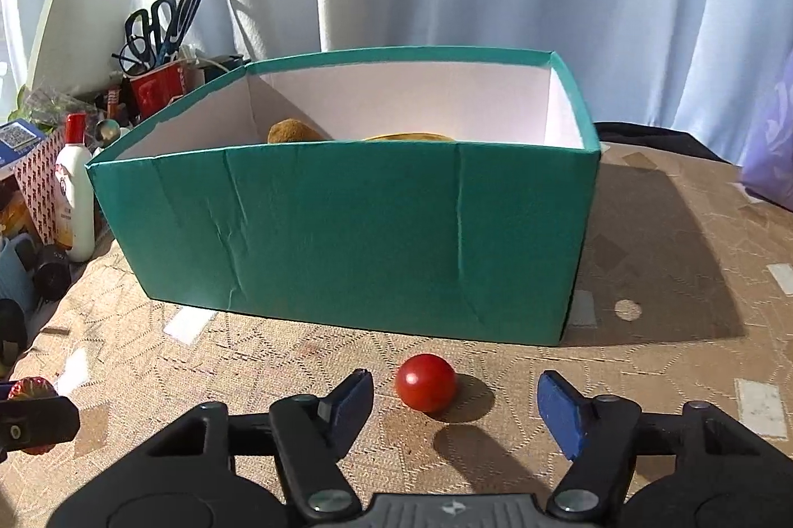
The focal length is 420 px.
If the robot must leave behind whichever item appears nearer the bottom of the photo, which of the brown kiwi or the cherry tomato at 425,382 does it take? the brown kiwi
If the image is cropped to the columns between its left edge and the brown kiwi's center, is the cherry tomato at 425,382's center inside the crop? no
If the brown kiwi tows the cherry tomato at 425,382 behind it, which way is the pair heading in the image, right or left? left
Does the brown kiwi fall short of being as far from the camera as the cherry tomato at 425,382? no
